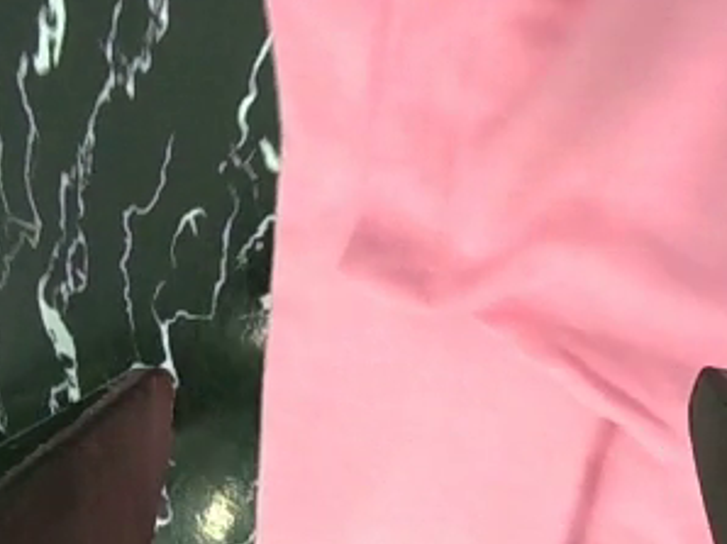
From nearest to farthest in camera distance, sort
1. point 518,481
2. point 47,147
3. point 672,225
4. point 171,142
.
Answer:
point 672,225, point 518,481, point 171,142, point 47,147

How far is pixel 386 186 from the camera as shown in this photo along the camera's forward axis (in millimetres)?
262

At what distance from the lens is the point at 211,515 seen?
364 mm

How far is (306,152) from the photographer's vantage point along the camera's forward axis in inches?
10.92

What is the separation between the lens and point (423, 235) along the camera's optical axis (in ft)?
0.852

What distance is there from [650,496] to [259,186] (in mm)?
145

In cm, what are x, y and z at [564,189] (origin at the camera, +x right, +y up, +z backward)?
(4.9, 2.0, -22.9)

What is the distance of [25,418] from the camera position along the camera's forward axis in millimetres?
425

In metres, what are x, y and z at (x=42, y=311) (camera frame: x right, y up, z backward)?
(-0.127, -0.016, -0.391)

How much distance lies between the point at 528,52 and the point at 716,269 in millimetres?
67

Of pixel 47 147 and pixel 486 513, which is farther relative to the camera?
pixel 47 147

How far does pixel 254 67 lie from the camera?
0.281m

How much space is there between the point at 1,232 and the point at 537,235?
0.243 m

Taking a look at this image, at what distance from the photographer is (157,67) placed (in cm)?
30.7

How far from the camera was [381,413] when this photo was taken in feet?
0.953

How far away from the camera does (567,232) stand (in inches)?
9.15

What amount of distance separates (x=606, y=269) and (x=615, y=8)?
0.203 ft

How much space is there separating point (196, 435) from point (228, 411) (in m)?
0.024

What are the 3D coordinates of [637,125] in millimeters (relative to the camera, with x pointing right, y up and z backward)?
(62, 33, -212)

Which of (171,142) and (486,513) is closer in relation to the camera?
(486,513)

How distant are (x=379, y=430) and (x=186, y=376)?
87 mm

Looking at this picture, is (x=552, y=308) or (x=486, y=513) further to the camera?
(x=486, y=513)

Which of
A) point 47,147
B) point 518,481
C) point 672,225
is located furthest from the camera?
point 47,147
